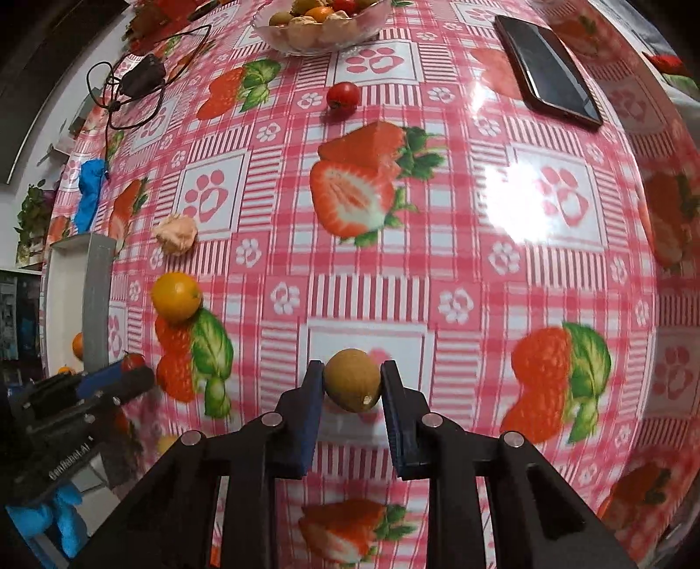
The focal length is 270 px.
Operator: How wide must the gripper open to fit around the olive-brown fruit at (351,374) (cm)? A rough figure will do. Reply in plain English.
Robot: I'd estimate 3 centimetres.
Operator: If you measured straight from the olive-brown fruit at (351,374) to the orange fruit at (176,295) with a ruler, what would you get (cm)? A rough figure will do. Reply in plain English.
Robot: Just about 12 centimetres.
Operator: From the camera, how far is the olive-brown fruit at (351,374) (cm)? A rough figure will do. Reply in plain English.
Robot: 11 centimetres or so.
